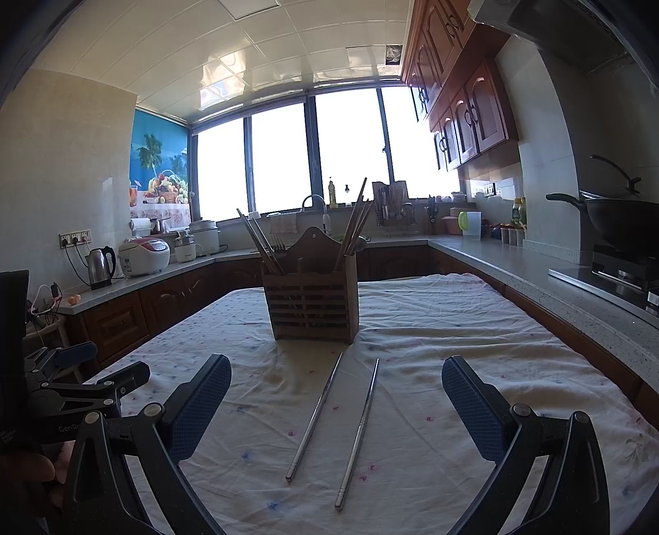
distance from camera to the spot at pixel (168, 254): 1277 mm
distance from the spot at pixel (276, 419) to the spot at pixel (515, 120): 1209 mm
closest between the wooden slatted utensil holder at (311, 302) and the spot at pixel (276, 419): the spot at pixel (276, 419)
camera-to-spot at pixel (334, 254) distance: 425 mm
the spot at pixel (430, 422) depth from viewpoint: 202 mm
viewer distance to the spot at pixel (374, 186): 1832 mm
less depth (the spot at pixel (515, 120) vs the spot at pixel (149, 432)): the spot at pixel (149, 432)
